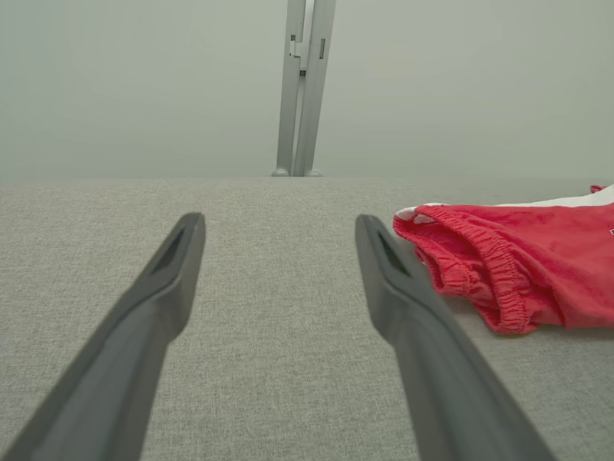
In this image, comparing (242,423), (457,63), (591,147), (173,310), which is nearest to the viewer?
(173,310)

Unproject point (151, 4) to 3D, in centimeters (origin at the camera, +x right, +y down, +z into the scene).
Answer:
(-25.7, -37.8, 57.4)

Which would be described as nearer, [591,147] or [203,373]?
[203,373]

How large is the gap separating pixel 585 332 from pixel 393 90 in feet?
1.88

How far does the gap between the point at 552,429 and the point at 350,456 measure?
0.12m

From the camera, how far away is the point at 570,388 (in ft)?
0.83

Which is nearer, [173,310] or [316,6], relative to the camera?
[173,310]

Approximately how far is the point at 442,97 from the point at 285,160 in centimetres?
34.4

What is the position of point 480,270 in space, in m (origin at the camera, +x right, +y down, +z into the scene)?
(0.120, 0.027, 0.275)

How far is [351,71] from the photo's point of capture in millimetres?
706

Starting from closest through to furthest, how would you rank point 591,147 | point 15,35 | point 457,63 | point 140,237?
1. point 140,237
2. point 15,35
3. point 457,63
4. point 591,147

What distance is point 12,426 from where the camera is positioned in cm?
18.3

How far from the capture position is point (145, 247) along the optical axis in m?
0.31

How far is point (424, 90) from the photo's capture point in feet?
2.49

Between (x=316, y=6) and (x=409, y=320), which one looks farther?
(x=316, y=6)

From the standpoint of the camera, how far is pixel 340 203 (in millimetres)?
417

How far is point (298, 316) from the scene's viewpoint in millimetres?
267

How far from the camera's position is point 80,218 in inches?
13.25

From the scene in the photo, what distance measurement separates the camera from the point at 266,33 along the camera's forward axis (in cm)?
64.1

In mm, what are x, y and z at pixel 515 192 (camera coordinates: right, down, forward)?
(267, -50, 505)

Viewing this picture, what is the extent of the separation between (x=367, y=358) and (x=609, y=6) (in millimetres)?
920

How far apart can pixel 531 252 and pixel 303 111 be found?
1.776ft

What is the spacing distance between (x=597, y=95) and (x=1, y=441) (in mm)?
1130
